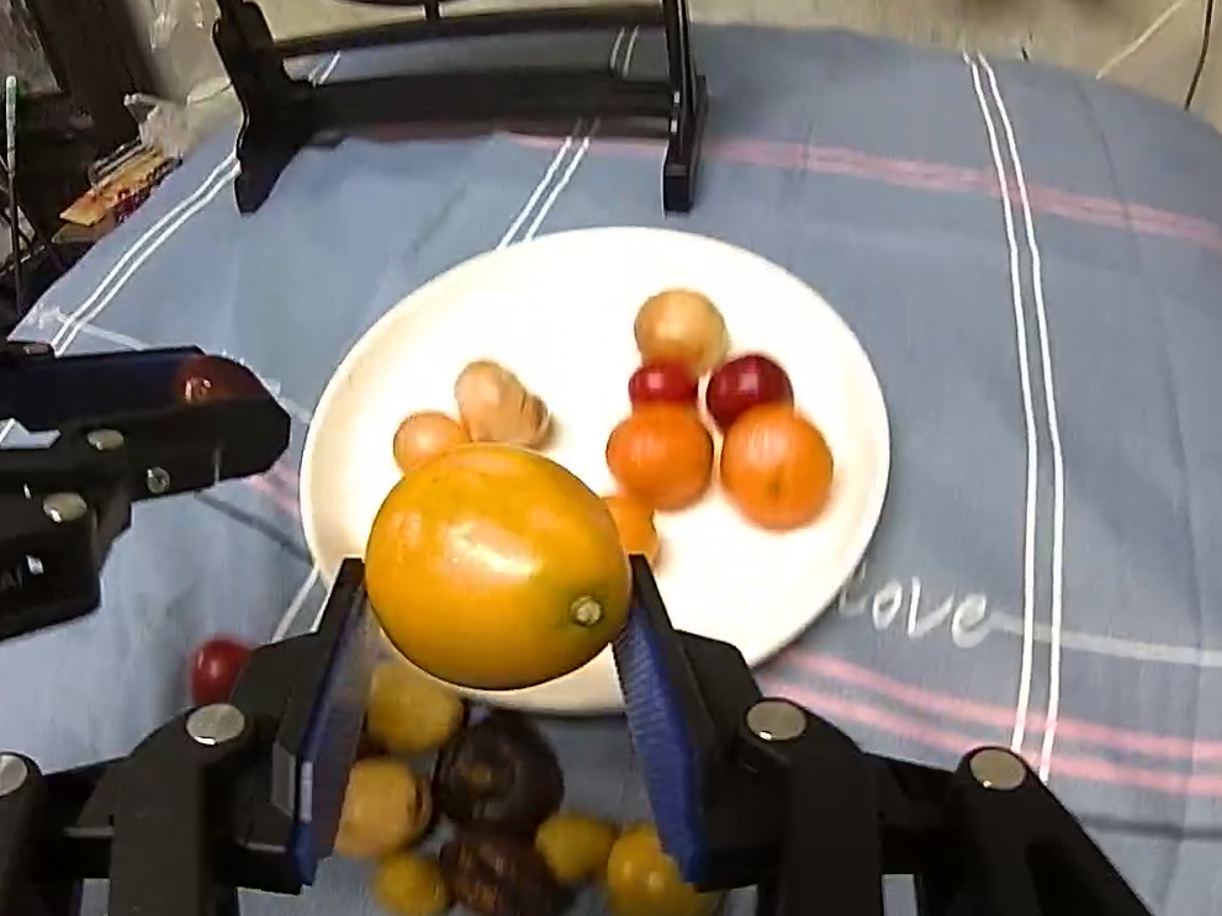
(1) I need to know which of the large orange fruit seen at (498, 575) and the white plate is farther from the camera.
Solution: the white plate
(2) How wide is the large orange fruit seen at (498, 575), for grasping purposes (cm)?
Solution: around 3.7cm
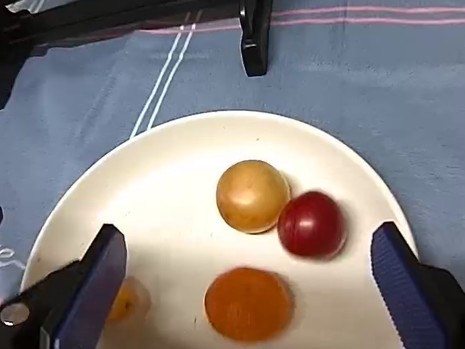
(3) How wide is the red apple seen at (310, 222), for grasping purposes (cm)?
Solution: around 3.7cm
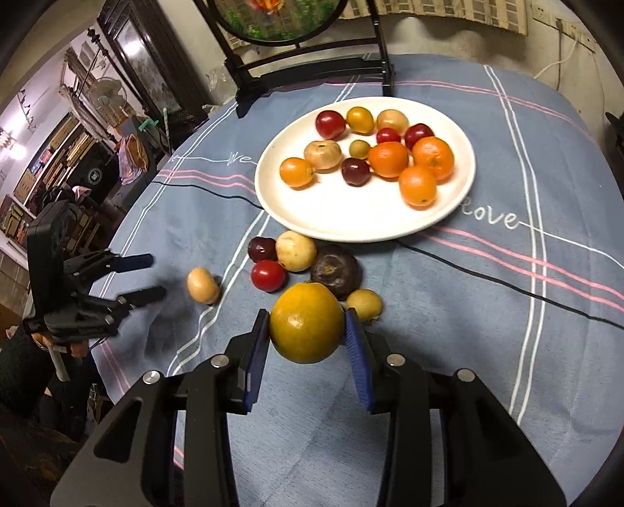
(4) How wide is the red tomato seen at (267, 273), for grasping purposes (cm)?
Solution: around 3.2cm
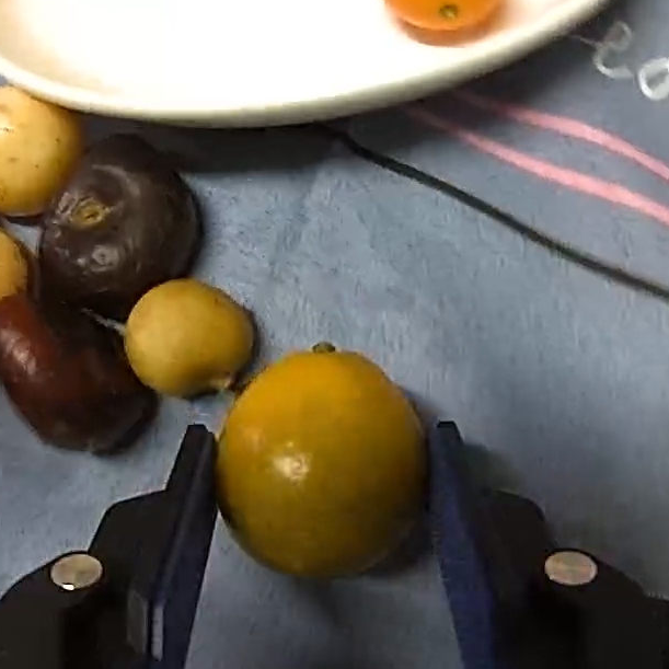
(5) How wide is the yellow-green fruit seen at (320, 464), for grasping purposes (cm)?
Solution: around 3.6cm
